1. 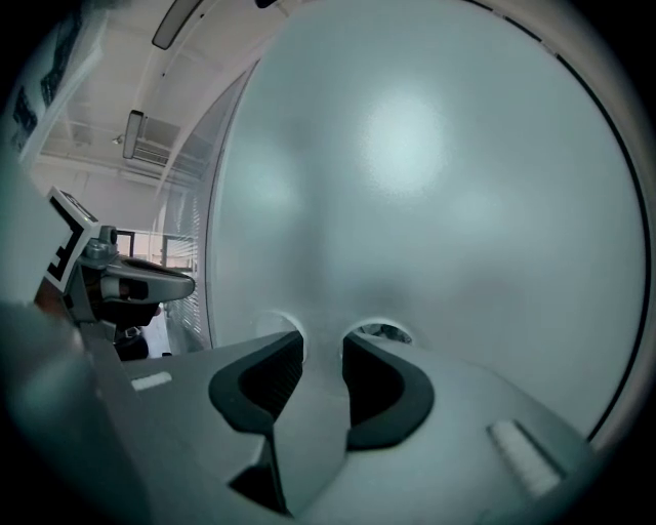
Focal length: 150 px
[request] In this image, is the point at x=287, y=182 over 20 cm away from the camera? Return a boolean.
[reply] True
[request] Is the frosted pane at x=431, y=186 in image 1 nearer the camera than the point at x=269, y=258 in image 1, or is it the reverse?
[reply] The frosted pane at x=431, y=186 in image 1 is nearer.
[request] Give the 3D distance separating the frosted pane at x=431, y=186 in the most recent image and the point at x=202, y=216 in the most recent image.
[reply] Roughly 67.4 cm.
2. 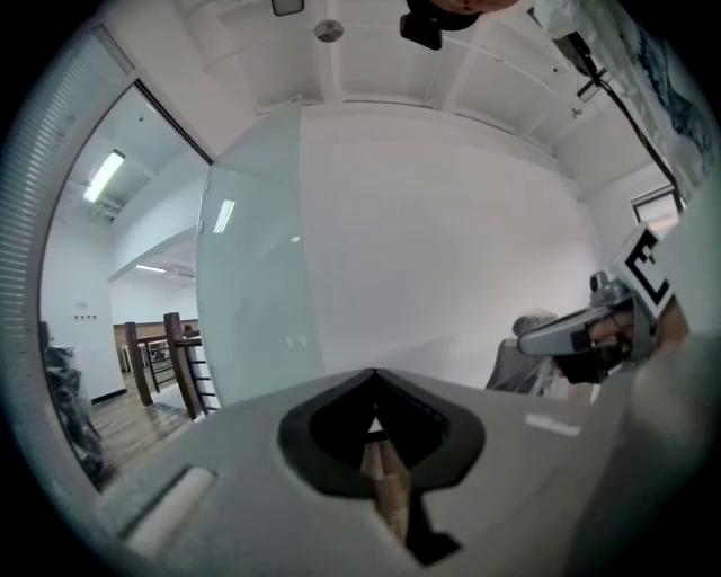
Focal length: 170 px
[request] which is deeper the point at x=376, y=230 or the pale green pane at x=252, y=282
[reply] The point at x=376, y=230 is the farther one.
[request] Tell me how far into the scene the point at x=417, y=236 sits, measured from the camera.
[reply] Depth: 111.0 cm.
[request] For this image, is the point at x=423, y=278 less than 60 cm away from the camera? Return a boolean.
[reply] False
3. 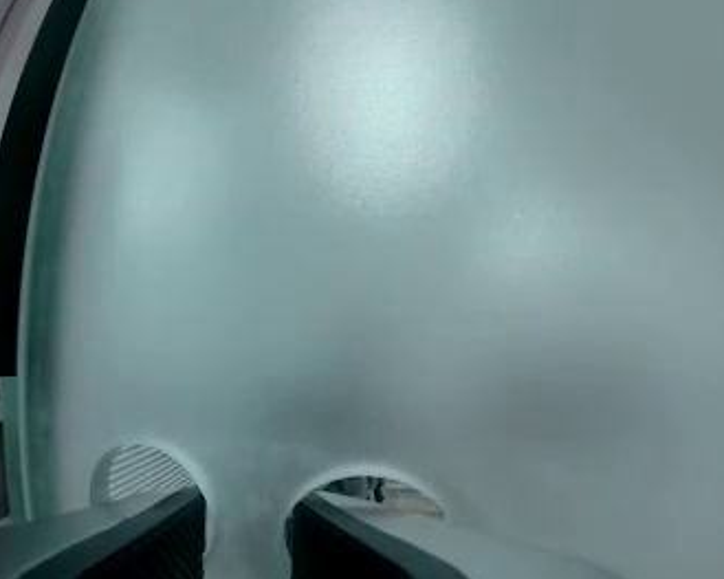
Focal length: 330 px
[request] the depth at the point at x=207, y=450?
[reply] Roughly 10.1 cm.
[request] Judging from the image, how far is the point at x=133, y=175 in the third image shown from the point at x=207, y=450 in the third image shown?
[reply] That's roughly 11.1 cm.
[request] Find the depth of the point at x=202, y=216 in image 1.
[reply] The camera is 46.9 cm from the point at x=202, y=216 in image 1.
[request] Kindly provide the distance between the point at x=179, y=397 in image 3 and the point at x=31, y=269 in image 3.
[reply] Straight line: 8.4 cm.
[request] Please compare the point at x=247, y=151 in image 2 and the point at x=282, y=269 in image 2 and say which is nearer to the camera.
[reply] The point at x=282, y=269 in image 2 sits closer.
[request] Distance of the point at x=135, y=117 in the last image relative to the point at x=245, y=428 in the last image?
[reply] About 13.4 cm.
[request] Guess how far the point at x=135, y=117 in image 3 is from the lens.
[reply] Around 10.9 cm.
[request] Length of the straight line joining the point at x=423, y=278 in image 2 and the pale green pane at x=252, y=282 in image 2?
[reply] ~96.4 cm
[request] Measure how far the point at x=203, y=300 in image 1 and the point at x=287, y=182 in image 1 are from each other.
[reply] Straight line: 49.2 cm.
